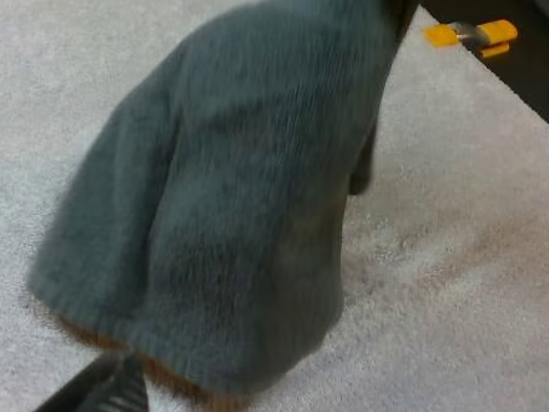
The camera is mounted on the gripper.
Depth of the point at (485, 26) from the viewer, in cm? 82.1 cm
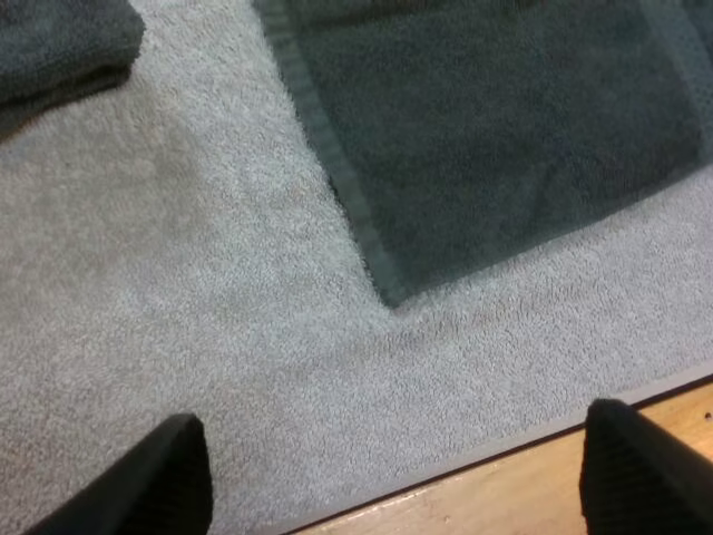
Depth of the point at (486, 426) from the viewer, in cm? 31.9 cm
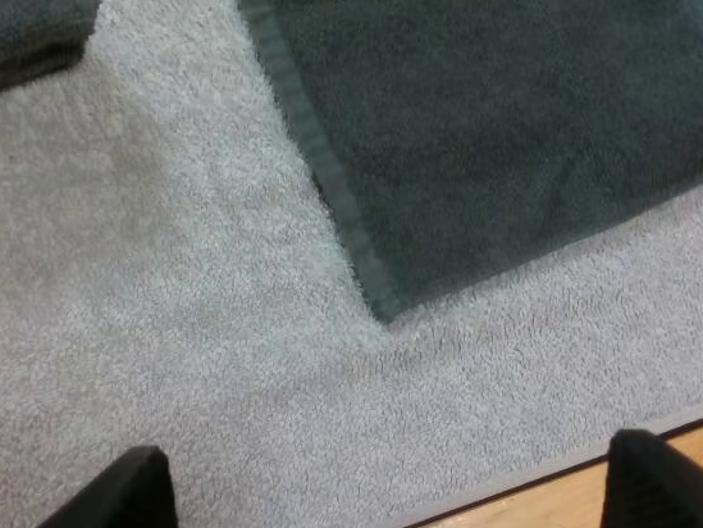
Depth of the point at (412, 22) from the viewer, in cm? 35.1 cm
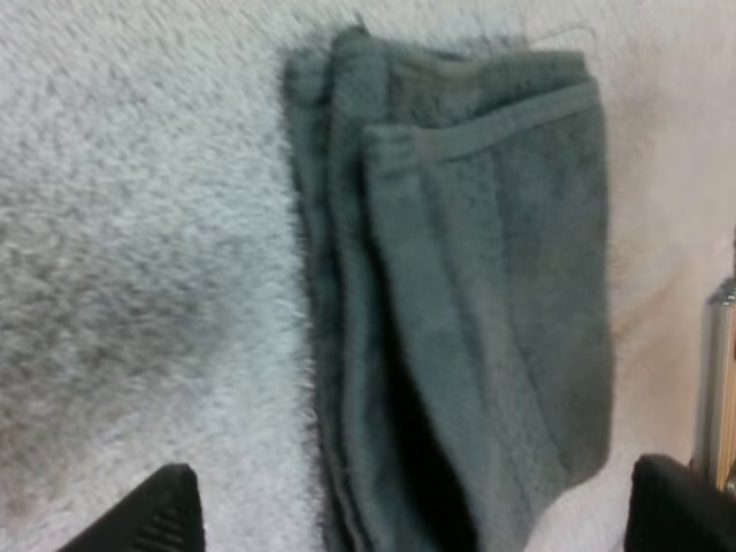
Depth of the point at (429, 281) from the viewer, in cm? 18.4 cm
